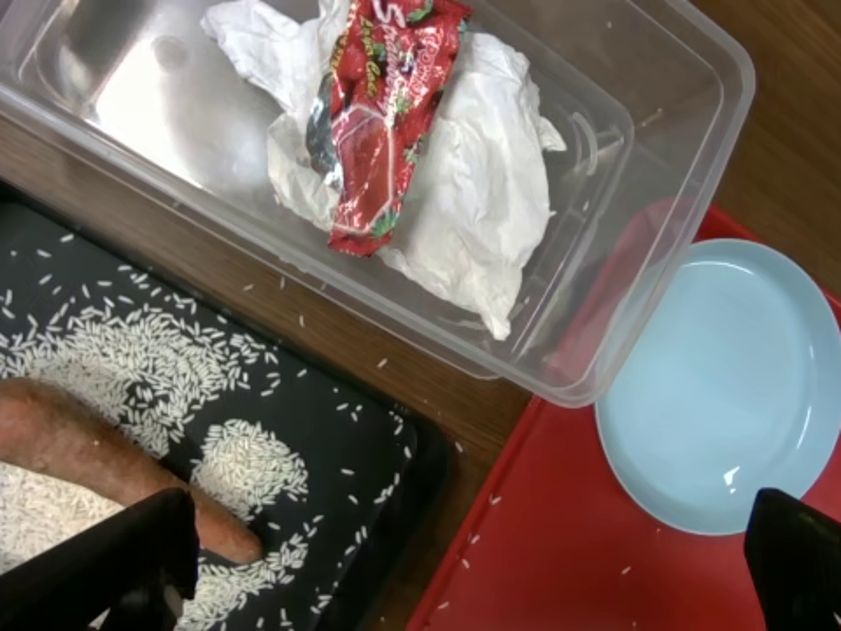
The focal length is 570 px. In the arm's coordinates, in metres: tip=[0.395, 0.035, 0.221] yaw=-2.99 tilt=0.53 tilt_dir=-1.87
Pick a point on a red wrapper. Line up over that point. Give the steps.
Red wrapper: at (379, 106)
Spot straight below the gripper: (371, 381)
Error right in the image ~ -0.001 m
Error up in the image ~ 0.139 m
Image right, in the arm's axes = (cos(yaw), sin(yaw)) = (cos(-2.99), sin(-2.99)) = (-0.989, -0.151)
Image up, in the arm's axes = (-sin(yaw), cos(yaw)) = (0.151, -0.989)
Move = error right * image right + error up * image up = -0.001 * (-0.989, -0.151) + 0.139 * (0.151, -0.989) = (0.022, -0.137) m
New position = tip + move = (0.395, 0.035) + (0.022, -0.137) = (0.417, -0.102) m
Length of the move = sqrt(0.022**2 + (-0.137)**2) = 0.139 m
Lined up before the move (within 0.02 m)? 0.139 >= 0.02, so no
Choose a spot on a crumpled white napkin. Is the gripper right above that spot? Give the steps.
Crumpled white napkin: at (475, 193)
Spot straight below the gripper: (371, 381)
Error right in the image ~ 0.051 m
Error up in the image ~ 0.101 m
Image right, in the arm's axes = (cos(yaw), sin(yaw)) = (cos(-2.99), sin(-2.99)) = (-0.989, -0.151)
Image up, in the arm's axes = (-sin(yaw), cos(yaw)) = (0.151, -0.989)
Move = error right * image right + error up * image up = 0.051 * (-0.989, -0.151) + 0.101 * (0.151, -0.989) = (-0.035, -0.108) m
New position = tip + move = (0.395, 0.035) + (-0.035, -0.108) = (0.360, -0.073) m
Length of the move = sqrt((-0.035)**2 + (-0.108)**2) = 0.114 m
Lined up (within 0.02 m)? 0.114 >= 0.02, so no
